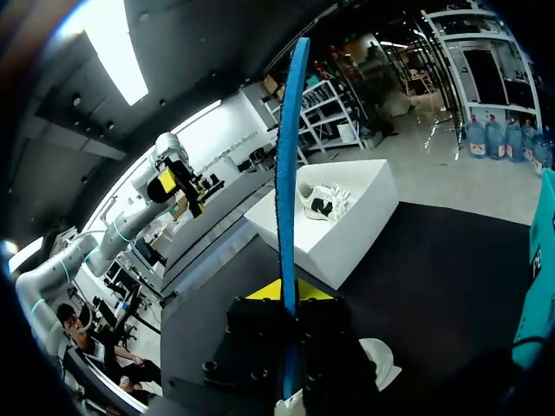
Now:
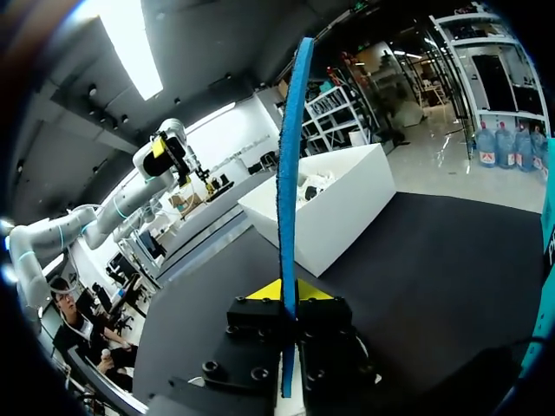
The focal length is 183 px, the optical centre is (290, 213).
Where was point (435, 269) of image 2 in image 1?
[438, 278]
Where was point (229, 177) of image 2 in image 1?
[219, 176]
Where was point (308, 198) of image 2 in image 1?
[315, 210]
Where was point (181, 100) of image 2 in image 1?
[166, 101]
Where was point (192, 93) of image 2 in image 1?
[176, 93]
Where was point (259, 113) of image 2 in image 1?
[246, 110]
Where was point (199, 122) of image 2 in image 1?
[185, 122]
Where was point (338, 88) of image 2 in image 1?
[326, 82]
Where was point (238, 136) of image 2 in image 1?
[225, 134]
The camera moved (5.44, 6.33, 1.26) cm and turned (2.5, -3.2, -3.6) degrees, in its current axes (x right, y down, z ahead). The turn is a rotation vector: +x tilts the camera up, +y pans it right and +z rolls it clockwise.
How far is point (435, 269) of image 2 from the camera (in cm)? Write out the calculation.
In image 1: (438, 278)
Lens distortion: too large to triangulate
Depth ~ 20.5 cm
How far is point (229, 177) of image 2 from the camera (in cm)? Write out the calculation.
In image 1: (219, 176)
Lens distortion: small
Without the rotation = (219, 176) rotated by (-2.5, 3.2, 3.6) degrees = (233, 181)
Shift in x = 233 - 229 = 4 px, too small to triangulate
Depth ~ 395.6 cm
